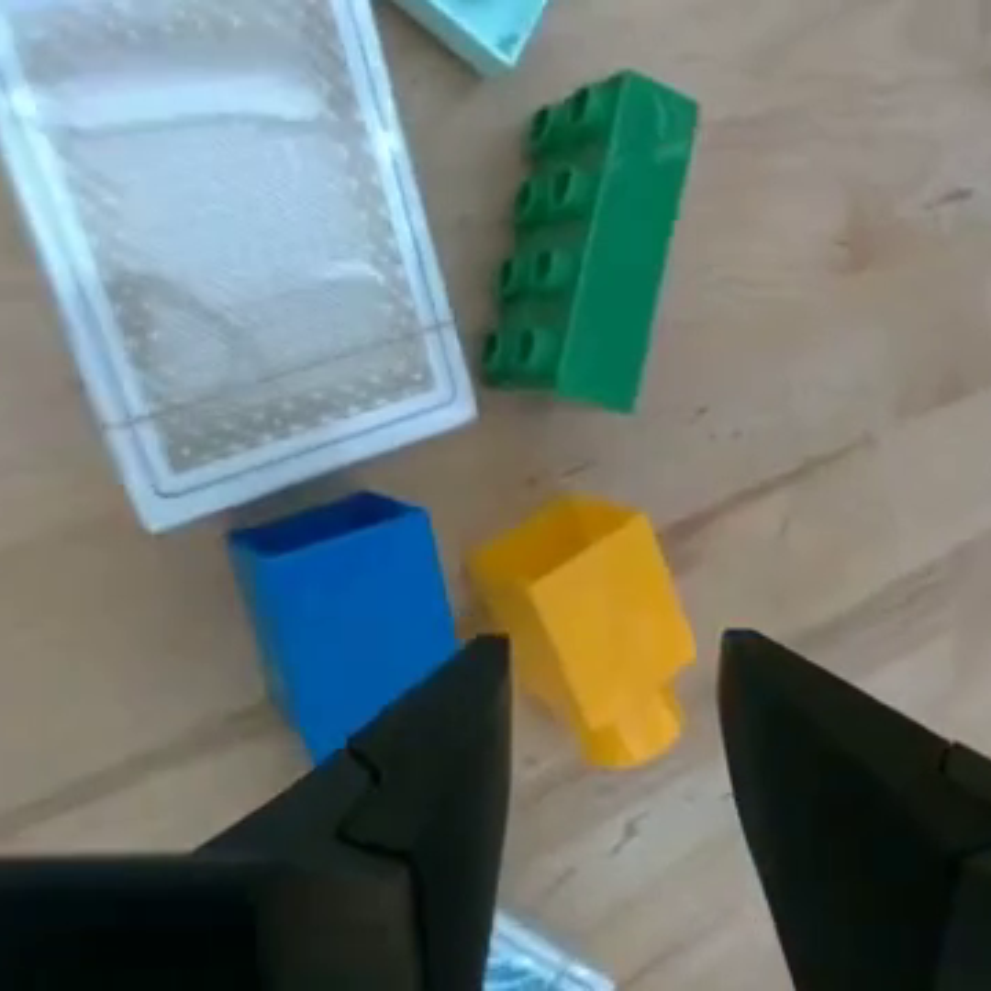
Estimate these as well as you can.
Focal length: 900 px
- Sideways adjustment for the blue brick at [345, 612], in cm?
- Just about 4.2 centimetres to the left.
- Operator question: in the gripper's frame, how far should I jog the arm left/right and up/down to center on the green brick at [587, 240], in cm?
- Aligning the claw with the green brick at [587, 240] in gripper coordinates takes 0.1 centimetres to the right and 4.5 centimetres up.
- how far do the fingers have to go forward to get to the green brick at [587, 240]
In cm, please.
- Roughly 8.1 centimetres.
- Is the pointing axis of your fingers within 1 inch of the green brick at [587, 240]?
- no
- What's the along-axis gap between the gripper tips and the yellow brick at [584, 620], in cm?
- It's 6.5 centimetres.
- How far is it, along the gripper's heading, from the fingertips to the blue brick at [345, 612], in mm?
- 43 millimetres along the approach axis.
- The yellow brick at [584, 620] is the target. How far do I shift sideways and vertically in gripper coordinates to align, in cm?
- Go 0.1 centimetres to the right and 2.8 centimetres down.
